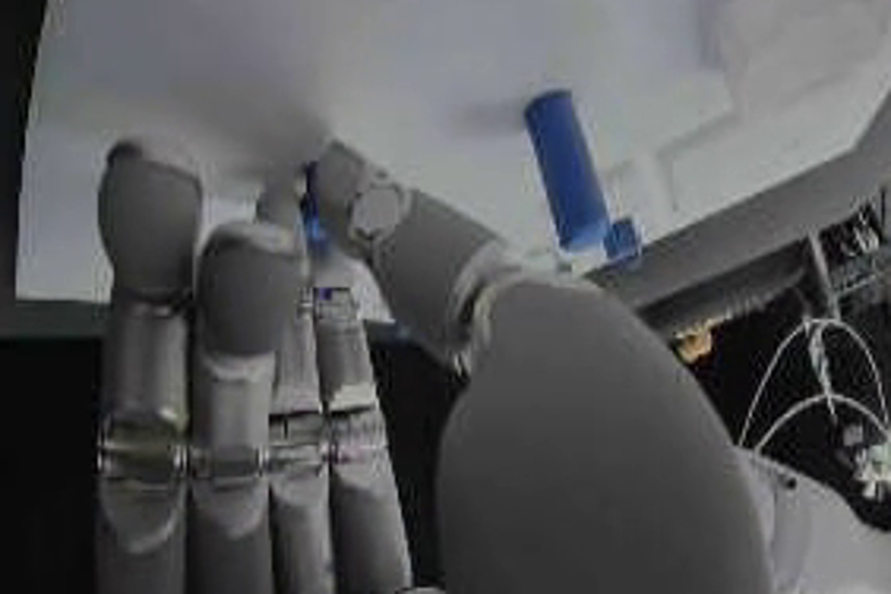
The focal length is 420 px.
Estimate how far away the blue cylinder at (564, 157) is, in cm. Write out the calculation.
True size ≈ 4.1 cm
Endpoints: (547, 93), (589, 248)
Size in pixels = √((589 − 547)² + (248 − 93)²) = 161 px
Distance from the camera = focal length × true size ÷ size in pixels = 420 × 4.1 ÷ 161 = 10.7 cm
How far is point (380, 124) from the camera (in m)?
0.126
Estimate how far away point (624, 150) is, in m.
0.175
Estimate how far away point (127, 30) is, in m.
0.068
